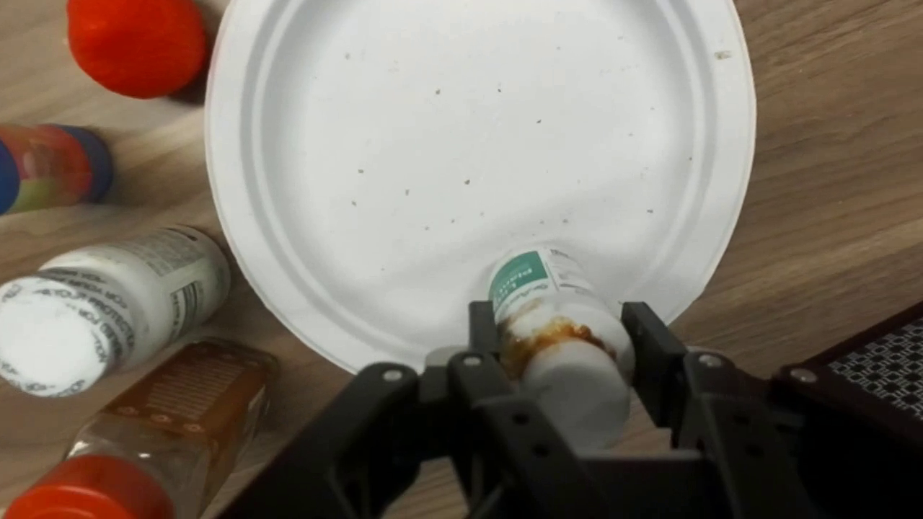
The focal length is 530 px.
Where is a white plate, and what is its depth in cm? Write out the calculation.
Pixel: (437, 132)
Endpoints: (212, 185), (745, 185)
Size in the image = 745 - 212 = 533 px
True size ≈ 21.8 cm
Depth = focal length · true size / size in the image = 530 · 21.8 / 533 = 21.7 cm
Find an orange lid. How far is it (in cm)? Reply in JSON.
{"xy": [94, 487], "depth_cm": 14.8}
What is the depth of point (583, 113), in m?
0.23
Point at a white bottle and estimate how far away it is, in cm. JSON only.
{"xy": [568, 352], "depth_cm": 14.0}
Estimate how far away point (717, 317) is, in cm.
24.8
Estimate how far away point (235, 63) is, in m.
0.20
